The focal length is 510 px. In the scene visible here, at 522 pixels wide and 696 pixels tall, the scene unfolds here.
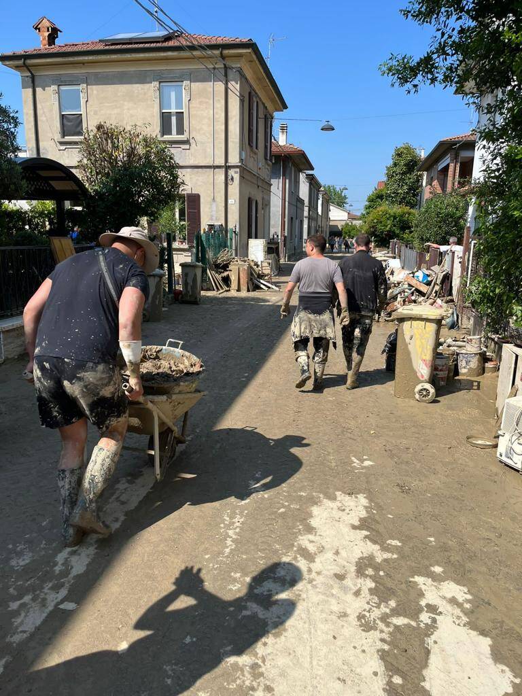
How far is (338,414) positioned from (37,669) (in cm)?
399

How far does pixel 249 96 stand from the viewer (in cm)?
2041

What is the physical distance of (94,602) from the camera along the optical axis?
272 centimetres

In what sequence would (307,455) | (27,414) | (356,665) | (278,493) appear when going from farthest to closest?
(27,414) > (307,455) > (278,493) > (356,665)

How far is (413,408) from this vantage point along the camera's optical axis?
6.05 metres

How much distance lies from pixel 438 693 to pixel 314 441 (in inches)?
111

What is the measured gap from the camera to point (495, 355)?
767 cm

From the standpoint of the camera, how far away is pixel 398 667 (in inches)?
92.8

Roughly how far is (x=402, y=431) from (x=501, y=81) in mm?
3756

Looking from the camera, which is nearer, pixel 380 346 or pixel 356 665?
pixel 356 665

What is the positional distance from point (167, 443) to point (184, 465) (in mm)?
351

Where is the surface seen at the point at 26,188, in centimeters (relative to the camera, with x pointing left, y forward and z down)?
(381, 828, -258)

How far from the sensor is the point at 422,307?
6473 millimetres

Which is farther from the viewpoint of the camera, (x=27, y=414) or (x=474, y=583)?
(x=27, y=414)

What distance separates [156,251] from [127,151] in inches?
409

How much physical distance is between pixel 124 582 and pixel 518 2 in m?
5.39

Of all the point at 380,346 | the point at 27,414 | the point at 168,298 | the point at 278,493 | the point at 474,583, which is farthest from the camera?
the point at 168,298

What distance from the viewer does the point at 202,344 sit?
9273 mm

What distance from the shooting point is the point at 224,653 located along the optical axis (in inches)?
94.7

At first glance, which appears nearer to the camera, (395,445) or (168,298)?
(395,445)

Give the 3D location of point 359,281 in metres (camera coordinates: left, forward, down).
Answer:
(-1.29, 6.65, -0.87)

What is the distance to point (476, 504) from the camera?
387cm

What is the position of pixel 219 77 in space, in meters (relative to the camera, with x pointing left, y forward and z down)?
(1.49, 18.50, -9.81)
